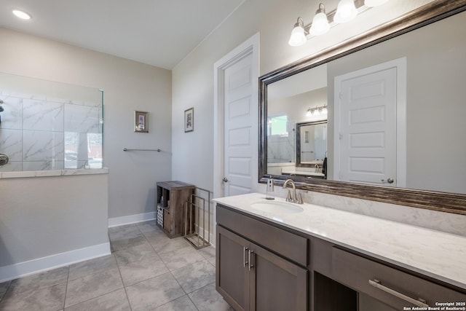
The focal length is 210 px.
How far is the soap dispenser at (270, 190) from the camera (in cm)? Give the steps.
Endpoints: (270, 178), (270, 200)
Actual size: about 18.3 cm
Apparent size = 200 - 178 = 22 px
Depth = focal length * actual size / apparent size = 210 * 18.3 / 22 = 174.7 cm
